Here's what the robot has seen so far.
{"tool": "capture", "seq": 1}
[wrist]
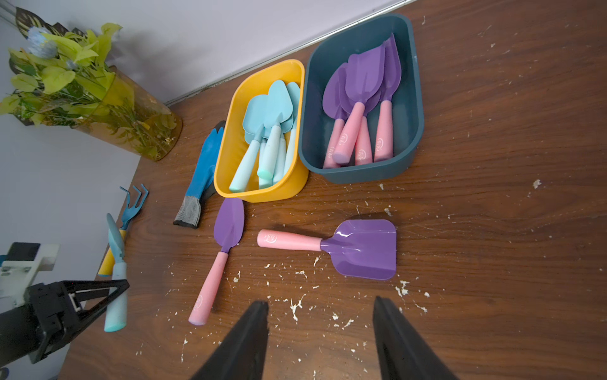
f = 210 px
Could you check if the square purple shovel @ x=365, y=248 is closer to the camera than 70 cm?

yep

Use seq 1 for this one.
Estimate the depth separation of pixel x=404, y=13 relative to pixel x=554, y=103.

My estimate is 15.9 cm.

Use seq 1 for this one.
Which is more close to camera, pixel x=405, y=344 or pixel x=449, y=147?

Looks like pixel x=405, y=344.

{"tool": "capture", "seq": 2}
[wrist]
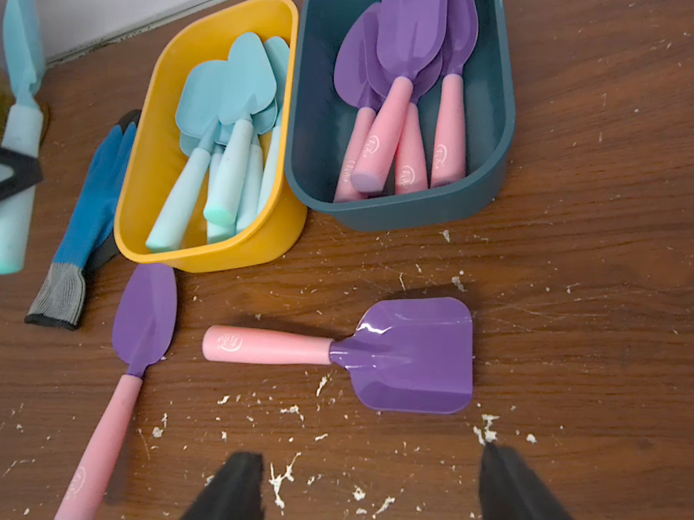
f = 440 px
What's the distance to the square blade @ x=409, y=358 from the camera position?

It's roughly 30.5 cm from the lens.

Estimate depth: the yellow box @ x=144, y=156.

About 41.5 cm.

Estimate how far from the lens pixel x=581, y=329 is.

That's 28.2 cm.

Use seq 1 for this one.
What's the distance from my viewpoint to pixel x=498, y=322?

Roughly 21.3 cm.

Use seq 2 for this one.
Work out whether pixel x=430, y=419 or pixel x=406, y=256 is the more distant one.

The farther one is pixel x=406, y=256.

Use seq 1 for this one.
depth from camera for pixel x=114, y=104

I'd say 48.7 cm.

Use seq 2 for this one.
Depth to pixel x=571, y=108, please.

About 33.0 cm.

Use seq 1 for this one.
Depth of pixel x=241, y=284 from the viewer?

Maybe 35.6 cm.

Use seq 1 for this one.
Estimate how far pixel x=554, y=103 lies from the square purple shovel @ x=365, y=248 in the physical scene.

About 28.1 cm, straight-line.

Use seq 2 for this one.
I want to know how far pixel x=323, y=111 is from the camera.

Around 38.0 cm.

